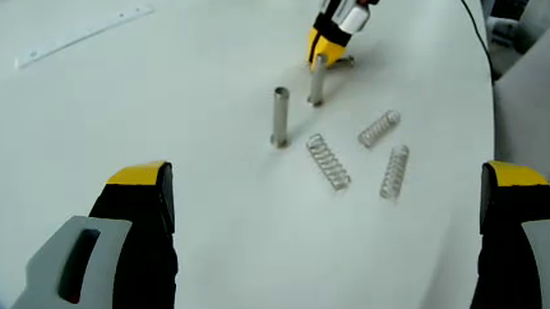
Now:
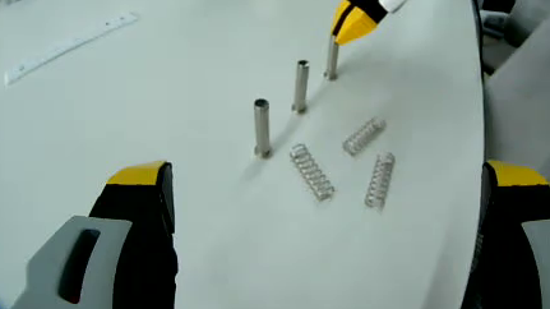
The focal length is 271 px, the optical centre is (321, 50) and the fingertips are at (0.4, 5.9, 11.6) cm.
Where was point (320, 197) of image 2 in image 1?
[336, 187]
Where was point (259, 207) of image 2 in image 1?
[274, 196]
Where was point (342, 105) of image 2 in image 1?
[358, 99]
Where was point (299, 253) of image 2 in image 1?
[313, 242]
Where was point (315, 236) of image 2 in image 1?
[330, 226]
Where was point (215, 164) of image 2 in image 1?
[229, 153]
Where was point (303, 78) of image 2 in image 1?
[320, 72]
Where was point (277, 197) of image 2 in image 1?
[291, 187]
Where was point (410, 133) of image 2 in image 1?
[424, 127]
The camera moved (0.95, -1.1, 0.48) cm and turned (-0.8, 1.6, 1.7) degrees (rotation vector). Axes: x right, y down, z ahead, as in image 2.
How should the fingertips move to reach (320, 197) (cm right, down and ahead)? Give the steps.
In image 1: (336, 187)
Lens distortion: too large to triangulate
Depth: about 19.0 cm
Right of the camera: about -0.1 cm
Down from the camera: about 11.5 cm
Offset = (right, down, depth) - fingertips = (-0.1, 11.5, 19.0) - (0.4, 5.9, 11.6) = (-0.5, 5.6, 7.4) cm
Is that point where the fingertips would close? no
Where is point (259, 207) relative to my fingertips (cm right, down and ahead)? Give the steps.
In image 1: (274, 196)
Lens distortion: too large to triangulate
Depth: about 17.5 cm
Right of the camera: about -4.7 cm
Down from the camera: about 11.8 cm
Offset = (right, down, depth) - fingertips = (-4.7, 11.8, 17.5) - (0.4, 5.9, 11.6) = (-5.1, 5.9, 5.9) cm
Is that point where the fingertips would close? no
